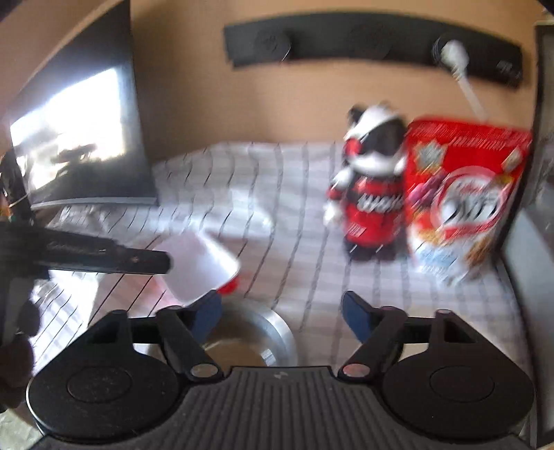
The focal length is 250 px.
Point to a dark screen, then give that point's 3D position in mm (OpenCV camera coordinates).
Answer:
(87,138), at (-429, -208, 426)

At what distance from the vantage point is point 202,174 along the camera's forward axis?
0.496m

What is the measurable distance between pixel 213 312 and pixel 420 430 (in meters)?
0.103

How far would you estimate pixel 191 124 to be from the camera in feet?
1.522

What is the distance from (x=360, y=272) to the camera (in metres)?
0.394

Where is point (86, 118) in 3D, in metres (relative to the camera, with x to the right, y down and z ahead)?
(-0.419, -0.247, 0.398)

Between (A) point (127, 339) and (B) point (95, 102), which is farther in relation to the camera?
(B) point (95, 102)

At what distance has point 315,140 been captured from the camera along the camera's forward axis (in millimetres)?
423

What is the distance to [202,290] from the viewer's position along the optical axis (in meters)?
0.398

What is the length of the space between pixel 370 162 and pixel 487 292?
0.292 meters

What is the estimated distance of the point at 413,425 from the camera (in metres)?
0.034

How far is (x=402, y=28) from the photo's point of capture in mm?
252

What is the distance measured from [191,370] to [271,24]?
0.438 meters

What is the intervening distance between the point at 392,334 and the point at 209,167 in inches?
19.25

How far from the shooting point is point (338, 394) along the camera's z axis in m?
0.046

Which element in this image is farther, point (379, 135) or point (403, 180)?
point (403, 180)

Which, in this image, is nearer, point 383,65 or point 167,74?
point 383,65

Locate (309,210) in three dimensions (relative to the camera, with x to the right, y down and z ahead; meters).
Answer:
(0.051, -0.039, 0.457)
